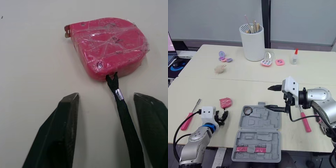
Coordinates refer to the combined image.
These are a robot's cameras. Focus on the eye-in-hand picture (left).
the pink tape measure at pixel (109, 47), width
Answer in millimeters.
57

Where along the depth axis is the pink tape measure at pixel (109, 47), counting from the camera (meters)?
0.104

